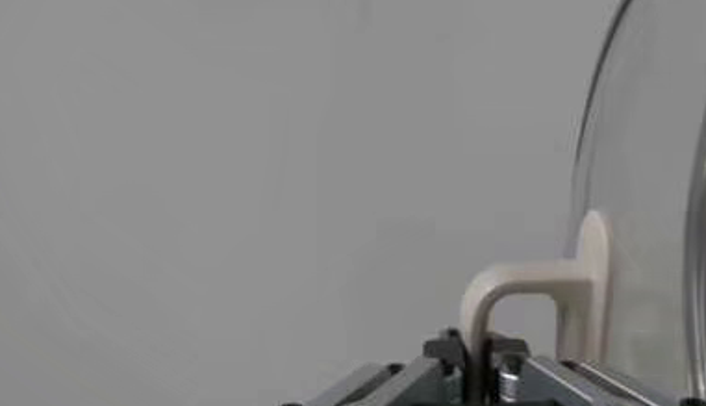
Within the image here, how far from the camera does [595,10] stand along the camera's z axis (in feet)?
1.659

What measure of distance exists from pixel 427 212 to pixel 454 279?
0.223ft

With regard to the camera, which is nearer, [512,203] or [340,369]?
[512,203]

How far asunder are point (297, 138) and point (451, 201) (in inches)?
6.00

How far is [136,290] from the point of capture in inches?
24.34

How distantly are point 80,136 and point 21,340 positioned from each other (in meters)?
0.210

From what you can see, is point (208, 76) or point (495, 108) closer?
point (495, 108)

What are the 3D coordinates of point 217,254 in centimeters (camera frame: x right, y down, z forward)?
(-12.5, 4.9, 60.2)

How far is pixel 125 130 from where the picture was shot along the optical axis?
598mm

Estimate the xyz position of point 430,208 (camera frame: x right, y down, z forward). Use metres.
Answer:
(0.073, 0.005, 0.561)

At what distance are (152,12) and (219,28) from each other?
0.063 m

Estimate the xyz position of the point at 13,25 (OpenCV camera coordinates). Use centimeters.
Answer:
(-30.6, -16.3, 60.3)

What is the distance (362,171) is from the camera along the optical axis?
0.565 metres

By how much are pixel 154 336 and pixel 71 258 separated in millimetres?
108

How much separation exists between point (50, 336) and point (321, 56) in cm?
38.0

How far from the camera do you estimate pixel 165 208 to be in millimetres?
603

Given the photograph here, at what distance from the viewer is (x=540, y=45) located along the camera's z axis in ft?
1.710

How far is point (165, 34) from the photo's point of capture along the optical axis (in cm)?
57.8

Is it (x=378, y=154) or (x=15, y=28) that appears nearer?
(x=378, y=154)

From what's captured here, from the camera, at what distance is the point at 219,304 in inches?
23.95

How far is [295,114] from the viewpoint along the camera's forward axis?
56.7 centimetres
